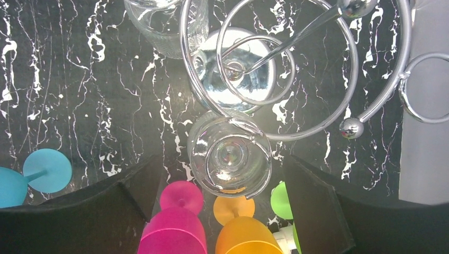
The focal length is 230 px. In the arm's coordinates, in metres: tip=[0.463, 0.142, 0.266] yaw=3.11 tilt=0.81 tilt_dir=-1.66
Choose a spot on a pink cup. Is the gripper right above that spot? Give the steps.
Pink cup: at (173, 235)
Spot straight below the gripper: (212, 154)
Offset right in the image ≈ -0.040 m
Offset up in the image ≈ -0.097 m
Image right, in the arm's axes = (cos(yaw), sin(yaw)) = (cos(3.11), sin(3.11)) = (-1.000, 0.032)
Image up, in the arm's axes = (-sin(yaw), cos(yaw)) = (-0.032, -1.000)
Move = offset right · image right + offset up · image up = -0.040 · (-1.000, 0.032) + (-0.097) · (-0.032, -1.000) = (0.043, 0.096) m
New position = tip + move = (0.463, 0.142) + (0.043, 0.096) = (0.506, 0.238) m
Length of the move = √(0.043² + 0.096²) = 0.105 m
Lined up (within 0.02 m)? 0.105 ≥ 0.02, so no
